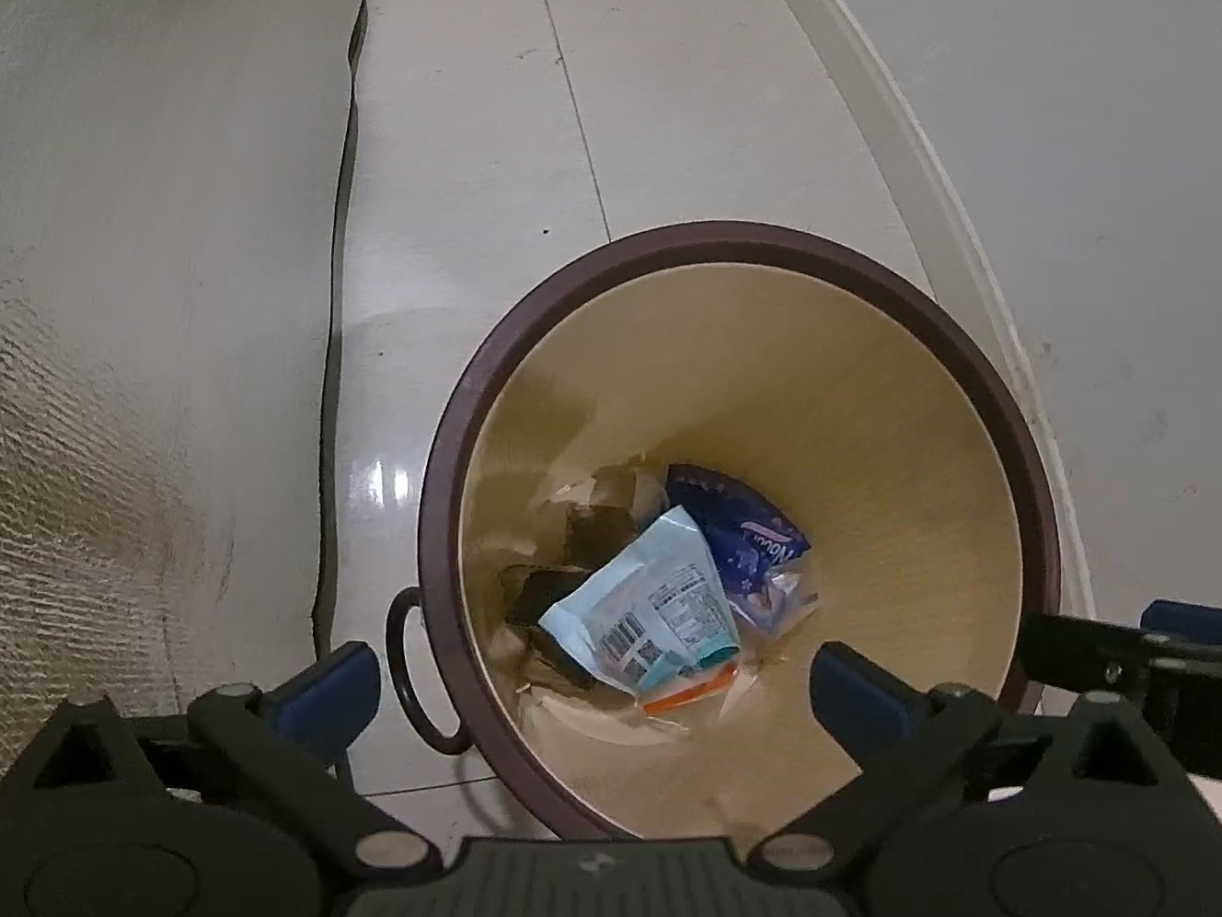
Q1. How wide is the light blue snack bag at 650,618 where the fingers would close on it?
1. 0.063 m
2. 0.095 m
A1. 2

Q2. closer one? the skirting board at 936,219 / the light blue snack bag at 650,618
1. the skirting board
2. the light blue snack bag
A2. 2

